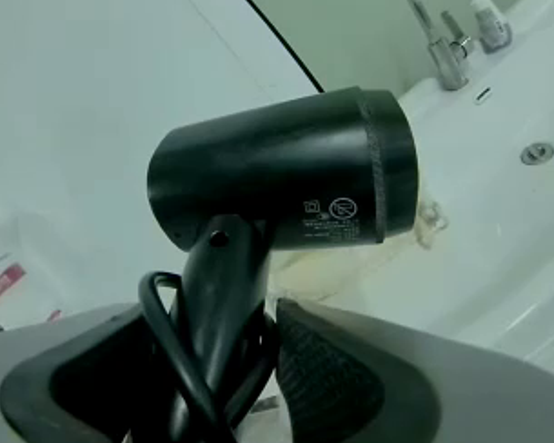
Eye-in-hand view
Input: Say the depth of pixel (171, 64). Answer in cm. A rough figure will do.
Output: 52
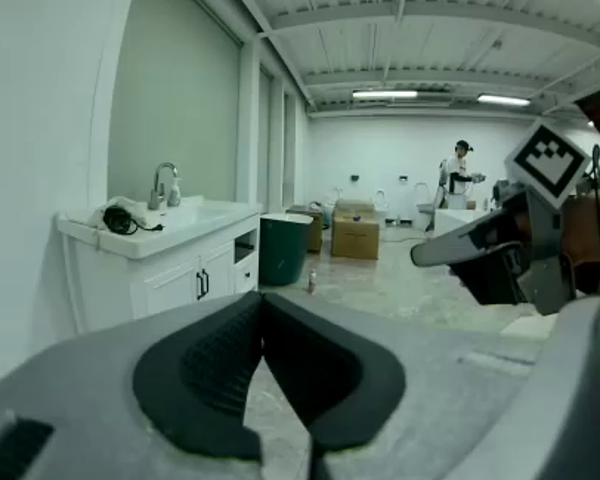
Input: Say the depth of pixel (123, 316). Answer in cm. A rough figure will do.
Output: 59
